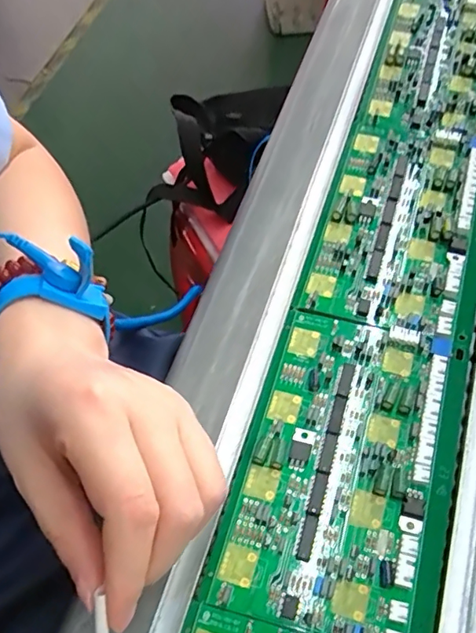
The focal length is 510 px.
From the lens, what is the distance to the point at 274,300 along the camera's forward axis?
0.920 ft

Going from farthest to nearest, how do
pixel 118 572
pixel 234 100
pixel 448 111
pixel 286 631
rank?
pixel 234 100, pixel 448 111, pixel 286 631, pixel 118 572

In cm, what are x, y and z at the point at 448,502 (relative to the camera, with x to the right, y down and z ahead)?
(9.8, 8.6, 22.0)

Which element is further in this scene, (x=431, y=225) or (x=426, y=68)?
(x=426, y=68)

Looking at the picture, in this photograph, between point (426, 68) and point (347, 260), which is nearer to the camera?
point (347, 260)

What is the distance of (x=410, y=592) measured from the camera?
0.195 m

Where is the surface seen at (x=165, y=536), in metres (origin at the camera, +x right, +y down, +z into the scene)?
(-0.024, 0.071, 0.158)

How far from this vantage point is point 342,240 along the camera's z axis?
0.309 m

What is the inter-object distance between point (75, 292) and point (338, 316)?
135 millimetres

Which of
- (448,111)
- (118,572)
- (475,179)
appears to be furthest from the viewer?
(448,111)

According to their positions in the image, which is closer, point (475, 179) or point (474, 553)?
point (474, 553)

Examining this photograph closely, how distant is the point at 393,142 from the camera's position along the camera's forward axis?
13.79 inches

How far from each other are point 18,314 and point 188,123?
463mm

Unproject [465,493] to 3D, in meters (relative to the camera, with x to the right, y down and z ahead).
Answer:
(0.104, 0.081, 0.217)

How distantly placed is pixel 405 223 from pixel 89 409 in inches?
8.81

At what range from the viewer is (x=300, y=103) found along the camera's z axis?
0.372 meters

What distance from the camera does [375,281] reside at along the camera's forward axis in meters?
0.288

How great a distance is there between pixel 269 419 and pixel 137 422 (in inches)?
3.65

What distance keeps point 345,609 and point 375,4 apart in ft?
1.443

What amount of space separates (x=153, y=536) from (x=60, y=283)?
0.137 m

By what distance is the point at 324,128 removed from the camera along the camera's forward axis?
36.1 centimetres

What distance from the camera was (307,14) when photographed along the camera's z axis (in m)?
1.655

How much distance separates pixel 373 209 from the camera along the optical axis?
317 mm
